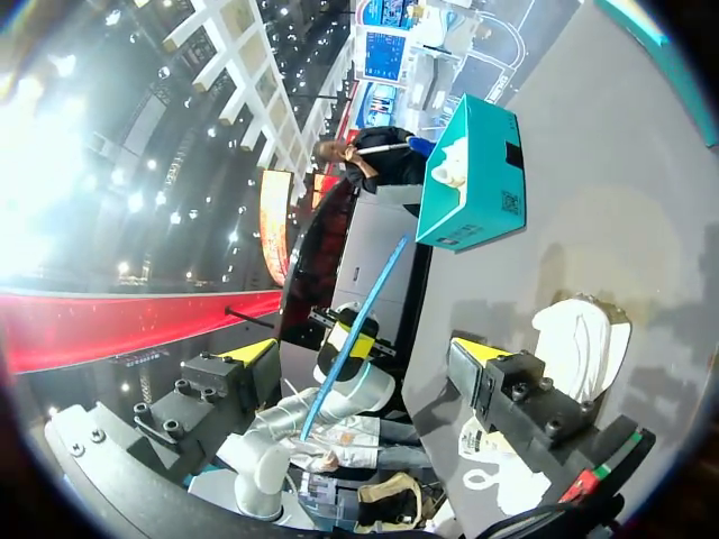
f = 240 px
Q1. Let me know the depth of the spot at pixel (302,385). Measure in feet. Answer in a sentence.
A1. Relative to the camera, the spot at pixel (302,385) sits at a depth of 8.2 ft.

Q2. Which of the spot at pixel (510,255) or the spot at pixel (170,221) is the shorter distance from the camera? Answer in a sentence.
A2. Of the spot at pixel (170,221) and the spot at pixel (510,255), the one nearer the lens is the spot at pixel (510,255).

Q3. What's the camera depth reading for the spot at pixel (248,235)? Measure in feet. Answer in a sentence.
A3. In camera coordinates, the spot at pixel (248,235) has a depth of 22.2 ft.

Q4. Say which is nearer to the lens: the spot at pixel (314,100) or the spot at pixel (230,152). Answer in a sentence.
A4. In this photo, of the spot at pixel (314,100) and the spot at pixel (230,152), the one closer to the camera is the spot at pixel (230,152).

